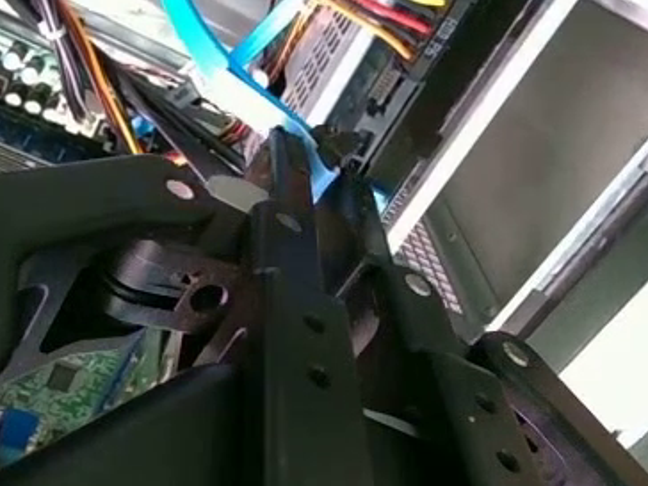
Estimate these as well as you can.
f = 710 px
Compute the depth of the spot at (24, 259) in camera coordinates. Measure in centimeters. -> approximately 8.0 cm
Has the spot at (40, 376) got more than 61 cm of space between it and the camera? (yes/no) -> no
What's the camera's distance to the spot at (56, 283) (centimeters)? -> approximately 9.0 cm
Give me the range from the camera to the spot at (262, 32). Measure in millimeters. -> approximately 269 mm
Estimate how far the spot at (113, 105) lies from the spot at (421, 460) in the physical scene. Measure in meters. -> approximately 0.218 m
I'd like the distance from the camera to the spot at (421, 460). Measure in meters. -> approximately 0.090 m
